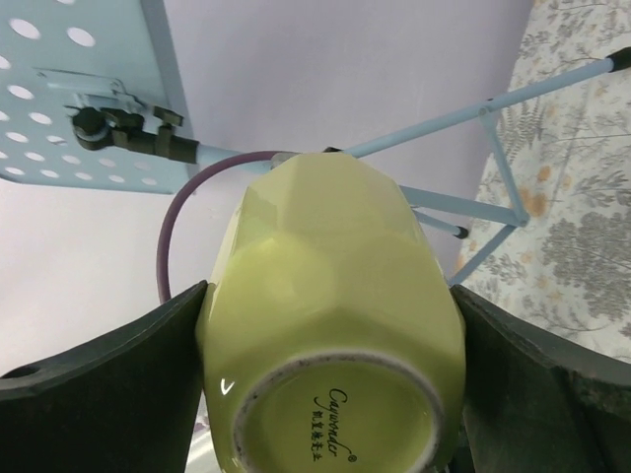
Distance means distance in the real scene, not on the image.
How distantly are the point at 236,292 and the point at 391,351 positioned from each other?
0.130ft

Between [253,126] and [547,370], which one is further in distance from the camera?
[253,126]

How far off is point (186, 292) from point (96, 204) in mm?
616

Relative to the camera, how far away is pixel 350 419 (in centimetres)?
9.9

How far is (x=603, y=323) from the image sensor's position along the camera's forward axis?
38.6cm

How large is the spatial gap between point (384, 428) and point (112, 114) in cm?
40.3

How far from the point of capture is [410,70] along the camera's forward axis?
2.146 feet

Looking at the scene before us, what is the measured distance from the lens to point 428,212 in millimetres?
711

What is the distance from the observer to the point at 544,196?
503mm

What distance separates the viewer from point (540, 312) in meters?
0.474

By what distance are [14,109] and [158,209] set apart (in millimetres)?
246

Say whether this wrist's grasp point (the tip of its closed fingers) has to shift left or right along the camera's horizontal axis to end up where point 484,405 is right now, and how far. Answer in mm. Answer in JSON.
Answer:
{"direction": "right", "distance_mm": 39}

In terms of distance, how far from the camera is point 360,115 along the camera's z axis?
0.664 m

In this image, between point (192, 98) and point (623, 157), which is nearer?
point (623, 157)

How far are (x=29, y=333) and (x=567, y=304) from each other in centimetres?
79.6

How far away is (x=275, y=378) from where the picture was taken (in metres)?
0.091

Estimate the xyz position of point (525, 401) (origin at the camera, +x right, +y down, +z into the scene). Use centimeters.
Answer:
(4.3, 3.4, 8.5)

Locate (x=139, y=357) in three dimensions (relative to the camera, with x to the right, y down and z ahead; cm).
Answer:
(-3.8, 2.6, 9.2)

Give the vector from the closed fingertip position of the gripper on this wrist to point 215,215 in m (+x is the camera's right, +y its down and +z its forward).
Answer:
(-0.161, -0.053, 0.523)

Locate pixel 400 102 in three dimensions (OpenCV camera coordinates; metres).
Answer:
(0.133, -0.209, 0.665)

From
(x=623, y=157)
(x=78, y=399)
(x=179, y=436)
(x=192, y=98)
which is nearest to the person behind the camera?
(x=78, y=399)

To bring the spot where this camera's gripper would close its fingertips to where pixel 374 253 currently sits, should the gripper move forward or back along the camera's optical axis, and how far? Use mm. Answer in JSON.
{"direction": "back", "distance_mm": 45}

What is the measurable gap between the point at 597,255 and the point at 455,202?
15.1 centimetres

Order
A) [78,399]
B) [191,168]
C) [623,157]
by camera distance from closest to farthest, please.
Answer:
[78,399], [623,157], [191,168]

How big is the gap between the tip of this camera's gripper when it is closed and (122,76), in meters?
0.358

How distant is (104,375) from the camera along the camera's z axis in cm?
7.8
